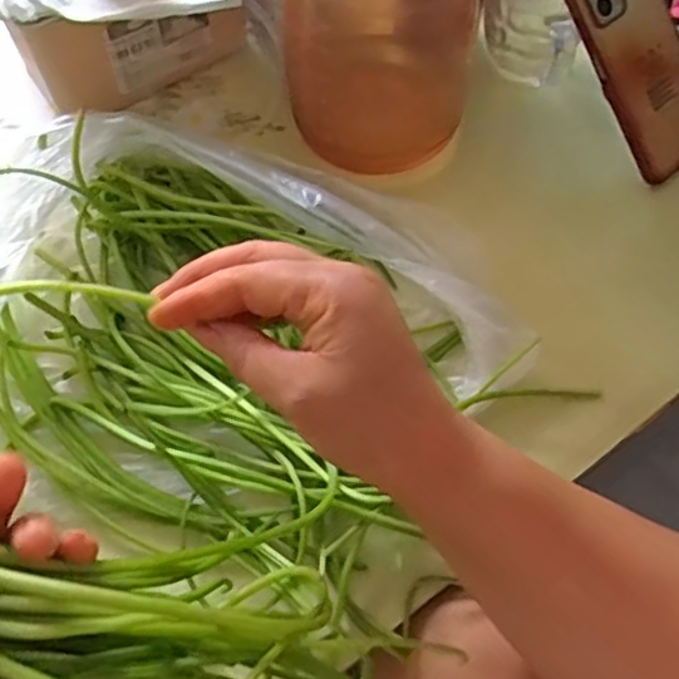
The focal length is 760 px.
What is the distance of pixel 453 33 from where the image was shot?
0.46 meters

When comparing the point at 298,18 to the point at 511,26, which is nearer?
the point at 298,18

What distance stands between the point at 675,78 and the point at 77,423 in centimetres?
45.1

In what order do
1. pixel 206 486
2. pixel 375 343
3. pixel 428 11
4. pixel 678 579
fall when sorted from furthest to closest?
1. pixel 428 11
2. pixel 206 486
3. pixel 678 579
4. pixel 375 343

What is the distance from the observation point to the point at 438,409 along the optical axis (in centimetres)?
30.0

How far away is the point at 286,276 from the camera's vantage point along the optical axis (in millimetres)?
295

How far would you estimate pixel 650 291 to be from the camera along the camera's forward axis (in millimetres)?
506

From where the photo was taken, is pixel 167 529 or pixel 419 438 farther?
pixel 167 529

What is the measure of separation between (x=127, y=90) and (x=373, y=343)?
1.187 feet

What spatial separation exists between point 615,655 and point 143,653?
0.19 m

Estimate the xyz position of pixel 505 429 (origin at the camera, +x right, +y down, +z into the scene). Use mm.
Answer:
(95, 51, 442)

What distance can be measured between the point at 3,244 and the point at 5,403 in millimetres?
93

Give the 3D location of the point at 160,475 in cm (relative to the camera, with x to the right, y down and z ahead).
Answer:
(-10.2, 7.6, 43.9)

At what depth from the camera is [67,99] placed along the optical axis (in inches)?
20.93

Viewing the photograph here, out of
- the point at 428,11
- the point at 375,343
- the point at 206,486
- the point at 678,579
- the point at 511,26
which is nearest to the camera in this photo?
the point at 375,343

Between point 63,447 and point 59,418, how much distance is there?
1.8 cm

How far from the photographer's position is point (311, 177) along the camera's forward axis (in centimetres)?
48.7

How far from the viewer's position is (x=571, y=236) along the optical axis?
0.51 meters

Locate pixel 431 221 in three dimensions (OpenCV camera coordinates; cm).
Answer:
(5.9, -7.6, 48.0)

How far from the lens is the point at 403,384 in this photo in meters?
0.29

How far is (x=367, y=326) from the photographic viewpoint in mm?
288

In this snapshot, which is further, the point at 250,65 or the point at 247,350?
the point at 250,65

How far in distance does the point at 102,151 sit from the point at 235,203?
92 mm
